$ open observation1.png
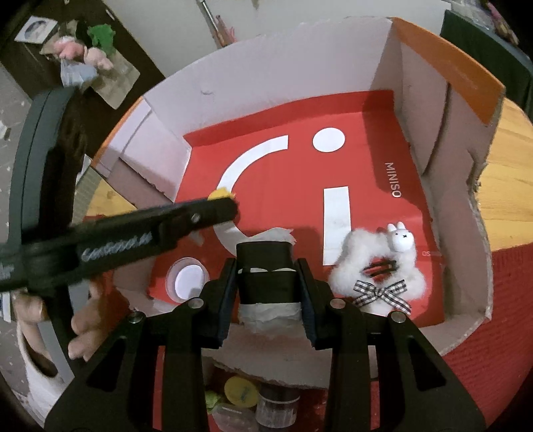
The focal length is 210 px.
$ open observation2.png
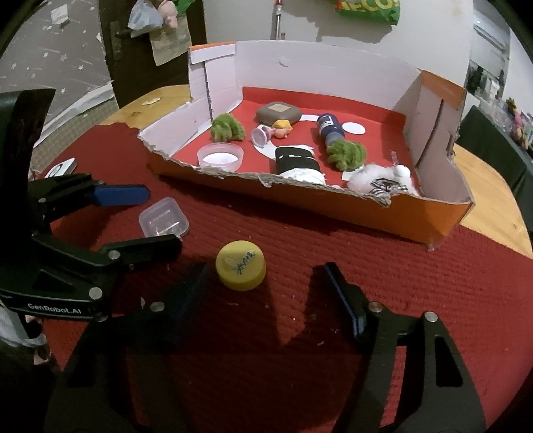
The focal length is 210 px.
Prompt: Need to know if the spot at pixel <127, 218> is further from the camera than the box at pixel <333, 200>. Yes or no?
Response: yes

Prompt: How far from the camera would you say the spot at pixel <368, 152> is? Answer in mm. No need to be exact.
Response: 201 millimeters

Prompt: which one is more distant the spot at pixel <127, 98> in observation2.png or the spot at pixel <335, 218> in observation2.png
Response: the spot at pixel <127, 98> in observation2.png

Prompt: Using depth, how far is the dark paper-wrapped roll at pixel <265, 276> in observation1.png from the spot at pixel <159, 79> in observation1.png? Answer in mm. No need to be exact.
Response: 1568 millimeters

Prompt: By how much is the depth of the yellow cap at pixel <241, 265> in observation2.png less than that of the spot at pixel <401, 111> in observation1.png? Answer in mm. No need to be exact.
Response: 33 millimeters

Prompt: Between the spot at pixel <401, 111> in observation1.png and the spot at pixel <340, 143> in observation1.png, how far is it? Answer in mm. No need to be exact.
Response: 78 millimeters

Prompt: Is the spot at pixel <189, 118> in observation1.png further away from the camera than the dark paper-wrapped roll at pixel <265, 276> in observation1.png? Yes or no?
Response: yes

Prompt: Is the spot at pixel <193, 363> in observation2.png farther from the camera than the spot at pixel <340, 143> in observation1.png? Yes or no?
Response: no

